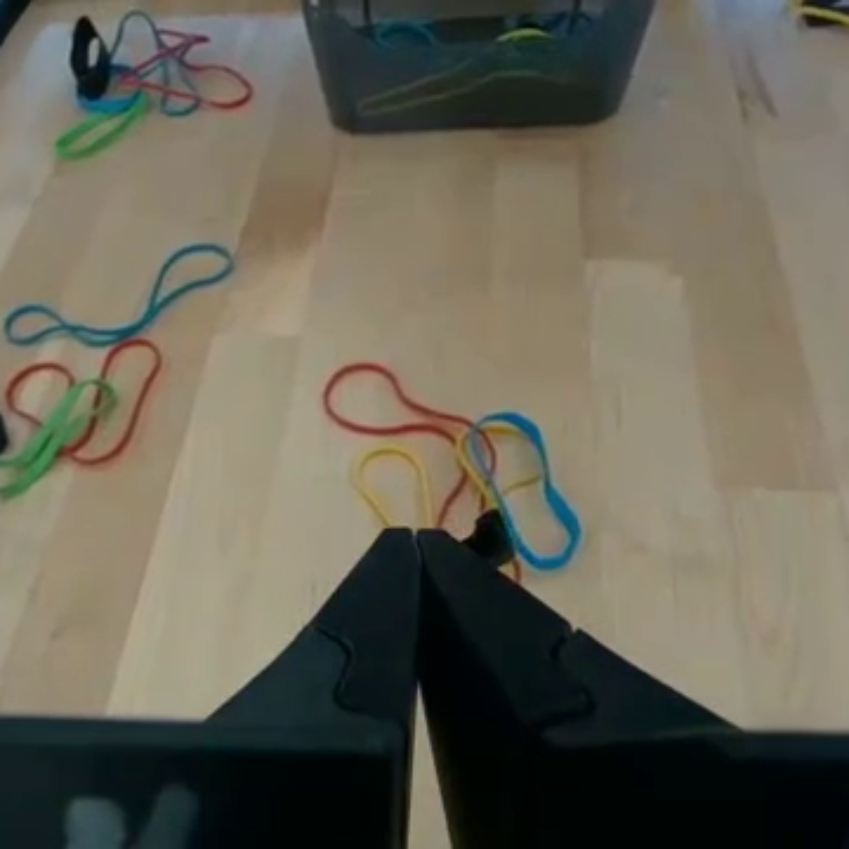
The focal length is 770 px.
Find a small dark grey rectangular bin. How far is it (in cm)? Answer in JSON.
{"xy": [432, 62], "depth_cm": 43.0}
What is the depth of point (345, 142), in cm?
47.0
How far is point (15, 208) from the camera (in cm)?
47.4
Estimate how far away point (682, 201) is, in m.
0.407
